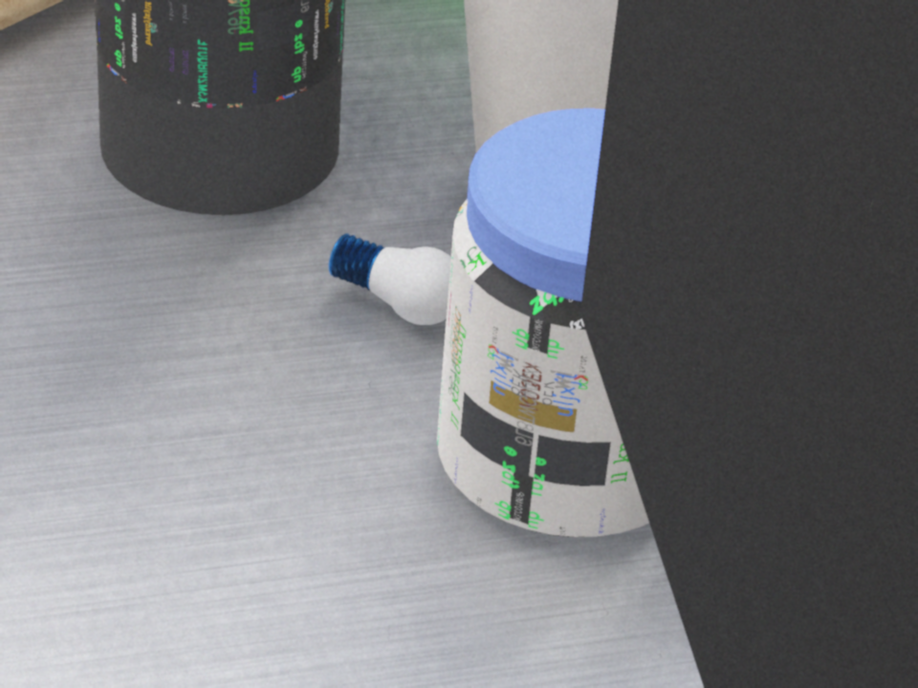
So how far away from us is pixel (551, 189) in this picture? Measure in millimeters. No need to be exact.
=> 643 mm
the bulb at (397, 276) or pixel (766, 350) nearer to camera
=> pixel (766, 350)
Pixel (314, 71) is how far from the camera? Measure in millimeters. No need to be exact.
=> 768 mm
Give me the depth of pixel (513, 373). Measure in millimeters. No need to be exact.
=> 649 mm
